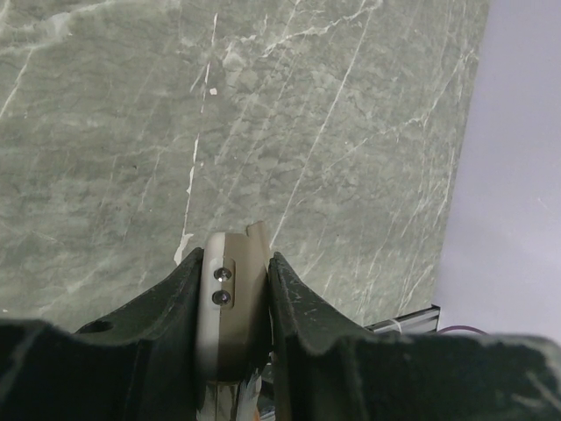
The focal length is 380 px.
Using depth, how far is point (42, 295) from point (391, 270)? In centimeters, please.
Roughly 49.7 cm.
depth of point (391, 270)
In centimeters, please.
The depth is 60.8 cm.
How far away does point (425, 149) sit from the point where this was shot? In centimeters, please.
I'd say 62.9 cm.
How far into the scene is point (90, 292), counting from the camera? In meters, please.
Roughly 0.263 m from the viewpoint.
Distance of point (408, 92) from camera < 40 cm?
no
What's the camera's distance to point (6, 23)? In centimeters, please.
20.4 cm.
